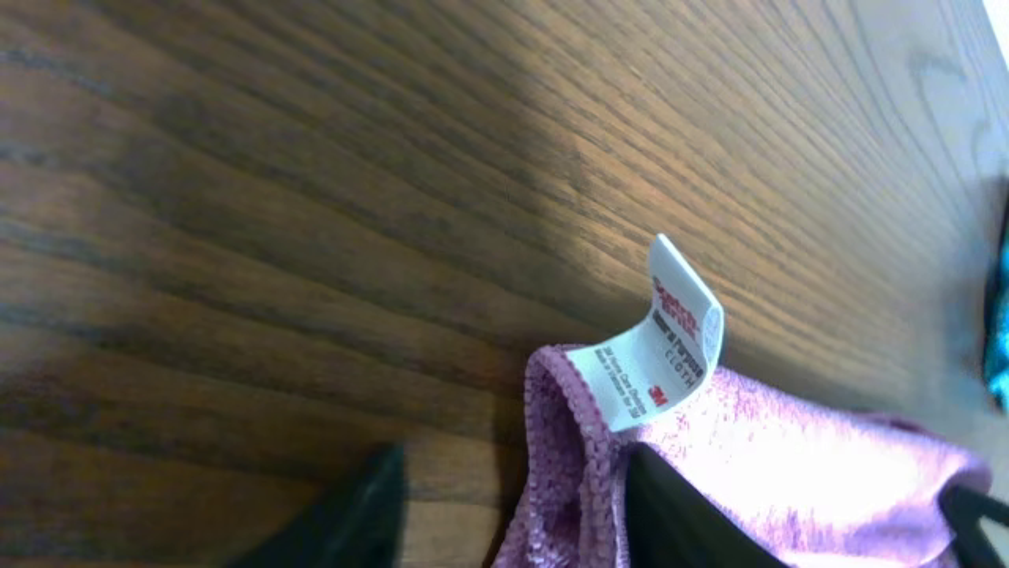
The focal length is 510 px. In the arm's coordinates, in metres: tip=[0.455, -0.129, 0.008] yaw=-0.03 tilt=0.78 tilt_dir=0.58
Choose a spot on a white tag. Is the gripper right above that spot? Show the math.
White tag: at (670, 341)
Spot straight below the gripper: (452, 441)
Offset right in the picture ≈ 0.032 m
Offset up in the picture ≈ 0.022 m
Picture right, in the arm's axes = (cos(yaw), sin(yaw)) = (cos(-0.03), sin(-0.03)) = (1.000, -0.030)
Picture up, in the arm's axes = (-sin(yaw), cos(yaw)) = (0.030, 1.000)
Move = offset right * picture right + offset up * picture up = 0.032 * (1.000, -0.030) + 0.022 * (0.030, 1.000) = (0.033, 0.021) m
Target = tip + move = (0.455, -0.129) + (0.033, 0.021) = (0.488, -0.108) m
Length of the move = sqrt(0.033^2 + 0.021^2) = 0.039 m
Lined up (within 0.02 m)? 0.039 >= 0.02, so no
